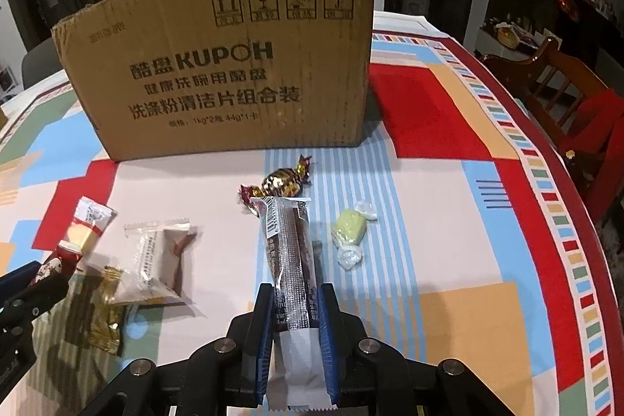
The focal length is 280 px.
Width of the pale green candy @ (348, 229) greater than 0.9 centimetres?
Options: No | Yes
Yes
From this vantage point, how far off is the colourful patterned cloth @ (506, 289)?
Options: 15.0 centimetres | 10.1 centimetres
15.0 centimetres
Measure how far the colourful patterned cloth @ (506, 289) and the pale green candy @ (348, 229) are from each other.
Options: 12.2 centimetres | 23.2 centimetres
12.2 centimetres
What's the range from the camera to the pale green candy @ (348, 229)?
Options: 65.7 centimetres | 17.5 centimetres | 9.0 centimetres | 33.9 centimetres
17.5 centimetres
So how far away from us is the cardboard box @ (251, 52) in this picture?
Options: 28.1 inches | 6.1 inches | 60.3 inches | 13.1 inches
6.1 inches
